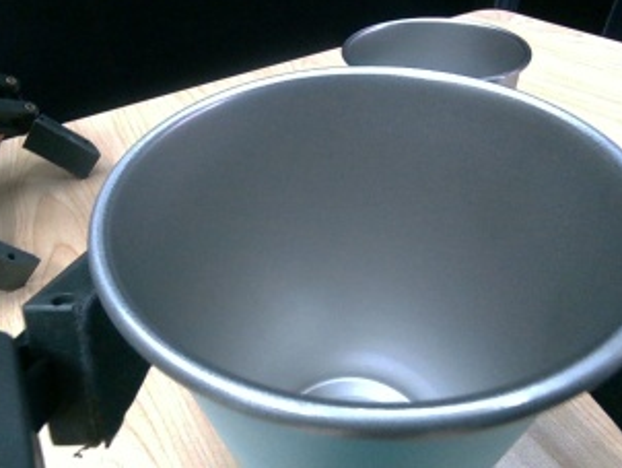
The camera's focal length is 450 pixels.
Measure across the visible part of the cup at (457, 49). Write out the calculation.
Real span: about 7.8 cm
Edge pixels: (350, 35), (530, 60)
Apparent span = sqrt((530 - 350)^2 + (60 - 35)^2) = 182 px
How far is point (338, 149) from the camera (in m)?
0.113
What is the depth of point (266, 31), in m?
0.996
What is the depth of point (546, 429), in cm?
14.7
